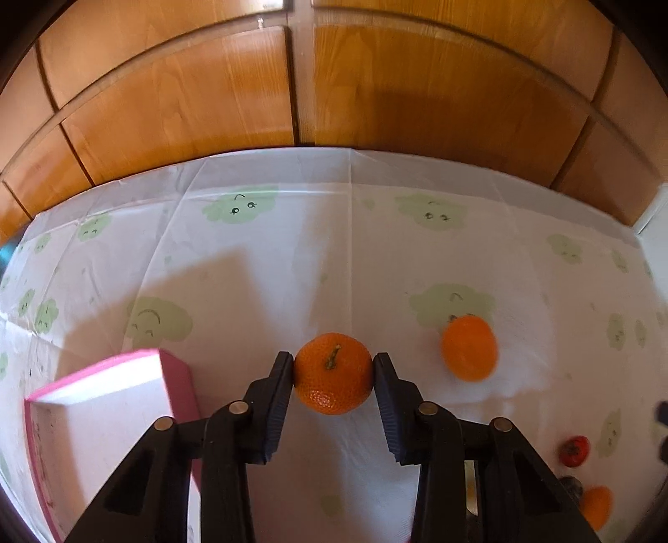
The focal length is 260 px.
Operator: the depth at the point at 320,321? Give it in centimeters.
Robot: 15.8
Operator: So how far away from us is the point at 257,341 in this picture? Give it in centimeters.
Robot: 15.0
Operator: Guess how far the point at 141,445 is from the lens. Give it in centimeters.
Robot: 5.0
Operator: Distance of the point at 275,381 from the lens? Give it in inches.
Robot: 3.6
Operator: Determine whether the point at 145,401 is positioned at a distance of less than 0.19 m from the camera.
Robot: Yes.
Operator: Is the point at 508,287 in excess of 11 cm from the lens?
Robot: Yes.
